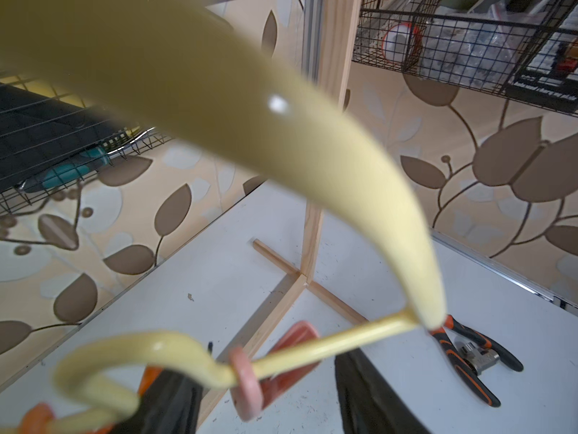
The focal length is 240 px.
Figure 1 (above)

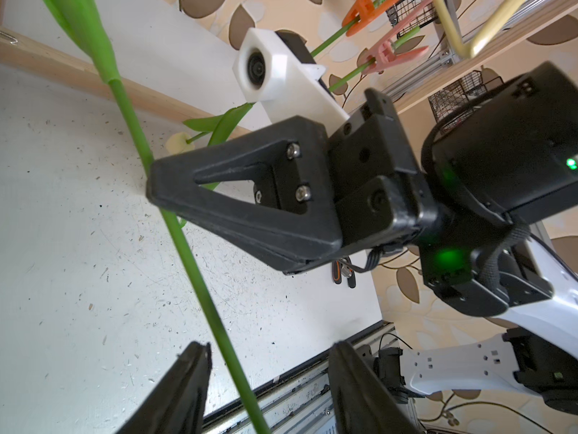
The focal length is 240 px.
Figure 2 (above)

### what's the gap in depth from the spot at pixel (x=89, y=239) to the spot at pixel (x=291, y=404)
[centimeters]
15.6 centimetres

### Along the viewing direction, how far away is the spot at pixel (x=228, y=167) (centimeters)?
10.4 centimetres

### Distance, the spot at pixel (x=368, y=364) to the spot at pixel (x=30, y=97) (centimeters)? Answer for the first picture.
23.0 centimetres

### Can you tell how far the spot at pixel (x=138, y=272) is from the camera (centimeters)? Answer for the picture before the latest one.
48.6 centimetres

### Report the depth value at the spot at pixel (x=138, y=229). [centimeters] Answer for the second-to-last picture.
44.4 centimetres

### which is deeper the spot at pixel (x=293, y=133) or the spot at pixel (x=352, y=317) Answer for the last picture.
the spot at pixel (x=352, y=317)

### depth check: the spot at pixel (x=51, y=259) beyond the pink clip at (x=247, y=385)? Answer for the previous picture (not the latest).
yes

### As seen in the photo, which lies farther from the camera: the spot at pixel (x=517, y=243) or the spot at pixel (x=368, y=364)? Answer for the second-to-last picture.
the spot at pixel (x=517, y=243)

